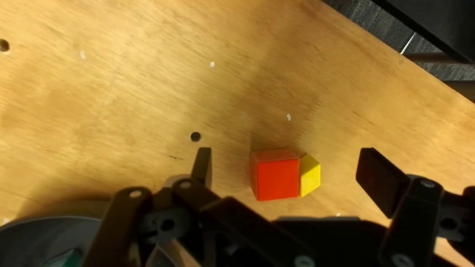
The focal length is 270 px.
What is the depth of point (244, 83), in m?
0.235
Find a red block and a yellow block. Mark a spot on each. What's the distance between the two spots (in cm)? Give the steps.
Red block: pixel (274, 163), depth ≈ 22.6 cm
Yellow block: pixel (309, 165), depth ≈ 24.0 cm
Difference across the image ≈ 3.2 cm
Depth difference = 24.0 − 22.6 = 1.4 cm
Total distance = √(difference across the image² + depth difference²) = √(3.2² + 1.4²) = 3.5 cm
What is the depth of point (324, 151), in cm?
26.1
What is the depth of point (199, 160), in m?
0.136
